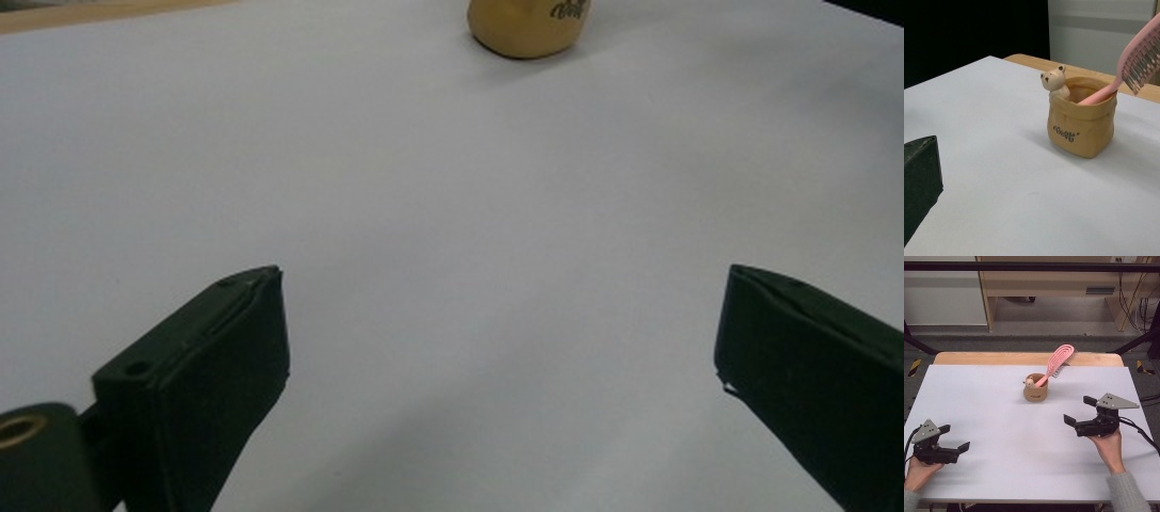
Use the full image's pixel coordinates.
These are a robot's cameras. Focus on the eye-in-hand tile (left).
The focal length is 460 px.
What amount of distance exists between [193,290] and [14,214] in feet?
0.29

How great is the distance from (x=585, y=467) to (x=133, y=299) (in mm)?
162

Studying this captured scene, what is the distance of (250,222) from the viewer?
0.19 meters

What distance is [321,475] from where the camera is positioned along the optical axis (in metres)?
0.13

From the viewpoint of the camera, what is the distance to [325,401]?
0.14 meters

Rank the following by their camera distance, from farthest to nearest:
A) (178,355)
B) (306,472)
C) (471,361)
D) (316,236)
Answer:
(316,236) → (471,361) → (306,472) → (178,355)

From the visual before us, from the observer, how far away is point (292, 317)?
0.539 ft

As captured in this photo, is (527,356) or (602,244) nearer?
(527,356)

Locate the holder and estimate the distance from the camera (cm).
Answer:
(527, 26), 29.9 cm

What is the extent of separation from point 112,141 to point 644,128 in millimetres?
283

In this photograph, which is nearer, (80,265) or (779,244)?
(80,265)

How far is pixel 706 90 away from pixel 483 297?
9.78 inches

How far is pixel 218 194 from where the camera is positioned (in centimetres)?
20.2

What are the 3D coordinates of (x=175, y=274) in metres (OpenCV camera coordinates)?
(-0.103, 0.007, 0.172)

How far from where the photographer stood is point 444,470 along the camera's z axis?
0.13 m

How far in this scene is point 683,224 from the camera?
218 mm

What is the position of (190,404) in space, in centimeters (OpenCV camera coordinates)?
(-3.6, 2.0, 6.3)

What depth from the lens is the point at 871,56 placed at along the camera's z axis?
0.38m
